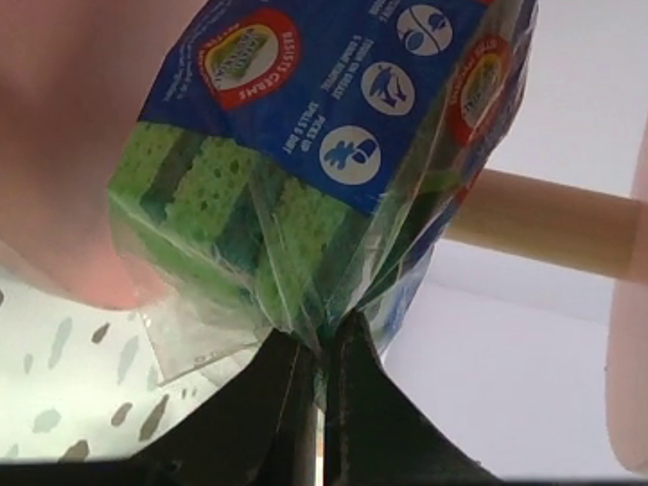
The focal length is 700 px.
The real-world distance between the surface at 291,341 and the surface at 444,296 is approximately 89 centimetres.
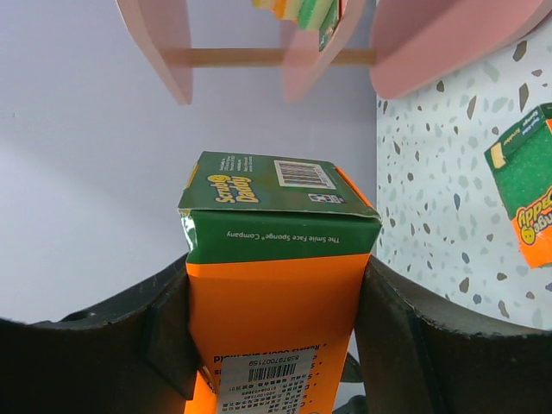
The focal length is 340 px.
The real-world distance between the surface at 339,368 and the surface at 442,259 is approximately 40 centimetres.
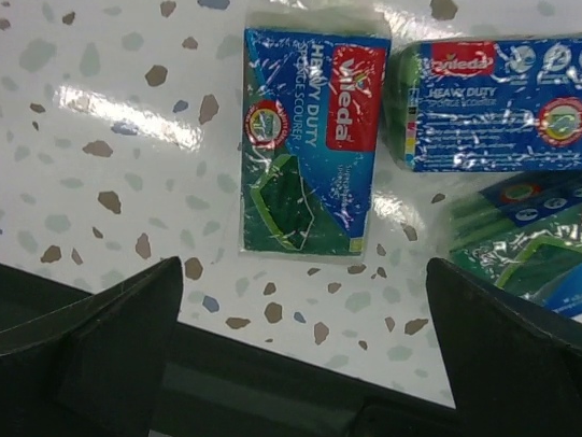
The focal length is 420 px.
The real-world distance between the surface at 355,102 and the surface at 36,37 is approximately 22 centimetres.
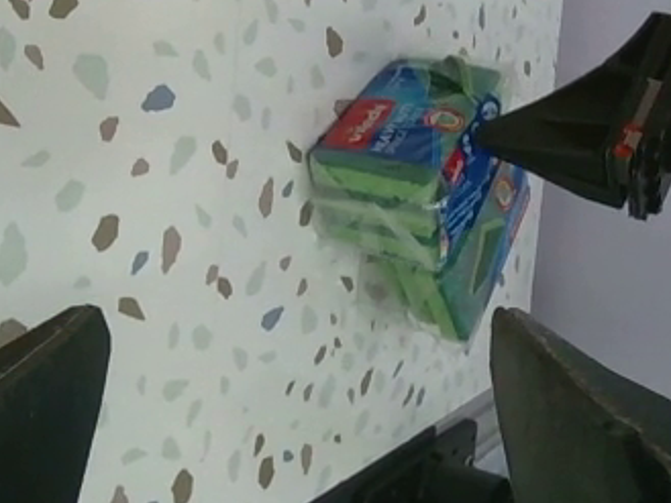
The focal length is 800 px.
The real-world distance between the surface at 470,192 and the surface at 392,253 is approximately 6 centimetres.
